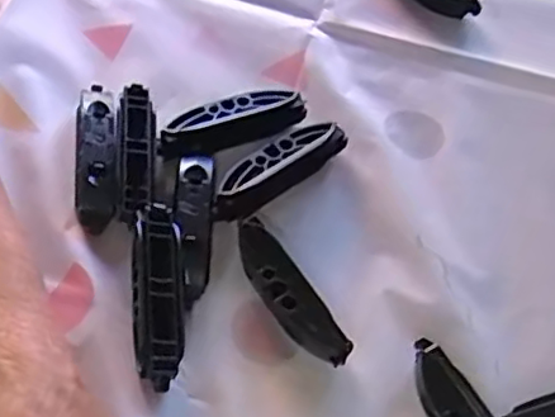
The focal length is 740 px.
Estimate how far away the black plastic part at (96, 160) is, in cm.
35.7
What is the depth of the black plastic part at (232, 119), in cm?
37.1
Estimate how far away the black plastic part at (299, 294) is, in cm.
32.8
